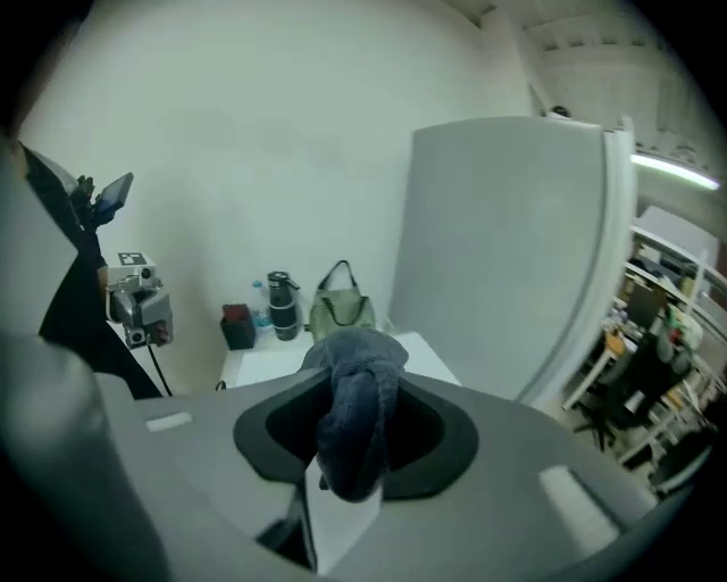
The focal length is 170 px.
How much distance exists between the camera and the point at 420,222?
0.486 m

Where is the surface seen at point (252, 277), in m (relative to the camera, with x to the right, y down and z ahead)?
(-0.380, -0.035, 0.535)

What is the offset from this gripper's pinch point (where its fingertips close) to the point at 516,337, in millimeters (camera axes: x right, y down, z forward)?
(354, 58, 198)

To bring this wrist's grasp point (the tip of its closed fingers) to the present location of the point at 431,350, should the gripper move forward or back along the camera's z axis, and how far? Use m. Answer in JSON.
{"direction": "forward", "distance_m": 0.162}

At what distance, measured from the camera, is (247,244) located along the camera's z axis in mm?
488

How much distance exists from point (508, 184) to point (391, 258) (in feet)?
1.558

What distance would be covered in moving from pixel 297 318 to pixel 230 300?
0.261 metres

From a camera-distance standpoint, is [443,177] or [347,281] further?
[347,281]

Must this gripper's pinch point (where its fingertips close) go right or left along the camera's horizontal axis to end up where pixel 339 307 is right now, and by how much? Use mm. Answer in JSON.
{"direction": "left", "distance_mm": 70}

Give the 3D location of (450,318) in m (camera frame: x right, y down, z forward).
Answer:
(0.249, 0.088, 0.455)

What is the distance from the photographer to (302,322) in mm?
659

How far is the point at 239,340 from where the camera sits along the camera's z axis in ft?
1.678

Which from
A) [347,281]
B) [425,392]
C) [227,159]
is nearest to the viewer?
[425,392]

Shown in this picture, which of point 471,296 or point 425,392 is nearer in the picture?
point 425,392

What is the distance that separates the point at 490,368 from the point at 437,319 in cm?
20.0

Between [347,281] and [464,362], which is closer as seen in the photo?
[464,362]

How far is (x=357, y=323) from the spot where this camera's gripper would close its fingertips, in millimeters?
466

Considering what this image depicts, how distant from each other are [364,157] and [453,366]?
2.400 feet

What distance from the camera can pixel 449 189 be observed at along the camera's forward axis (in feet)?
1.274

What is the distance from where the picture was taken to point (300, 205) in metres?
0.500

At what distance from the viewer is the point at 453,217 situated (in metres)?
0.397

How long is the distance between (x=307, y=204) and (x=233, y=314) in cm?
44.4

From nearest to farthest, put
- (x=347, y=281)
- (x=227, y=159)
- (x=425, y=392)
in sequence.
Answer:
(x=425, y=392) < (x=227, y=159) < (x=347, y=281)

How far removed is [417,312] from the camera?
1.824 ft

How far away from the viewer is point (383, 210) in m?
0.601

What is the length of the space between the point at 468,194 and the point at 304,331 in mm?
691

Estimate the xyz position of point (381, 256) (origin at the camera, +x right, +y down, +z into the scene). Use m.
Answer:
(0.073, -0.125, 0.671)
